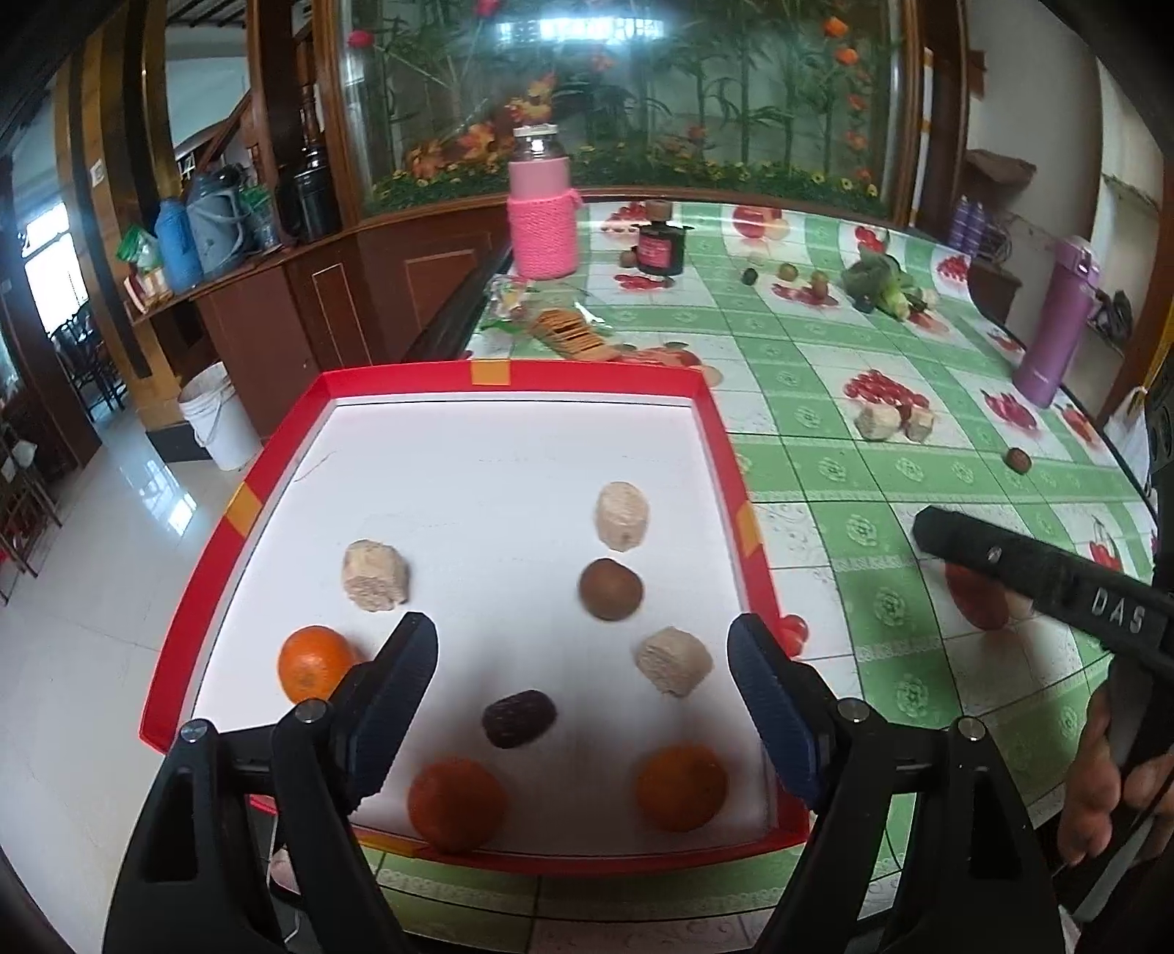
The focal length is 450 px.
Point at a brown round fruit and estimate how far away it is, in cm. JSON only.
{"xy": [610, 588], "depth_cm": 17.2}
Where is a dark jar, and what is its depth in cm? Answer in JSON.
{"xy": [662, 248], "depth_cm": 45.9}
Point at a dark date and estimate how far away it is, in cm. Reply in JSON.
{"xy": [518, 716], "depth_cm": 14.3}
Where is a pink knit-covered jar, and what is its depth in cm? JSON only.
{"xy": [544, 212], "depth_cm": 41.7}
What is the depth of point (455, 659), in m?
0.169
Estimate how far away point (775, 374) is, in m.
0.326
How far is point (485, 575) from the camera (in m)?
0.197
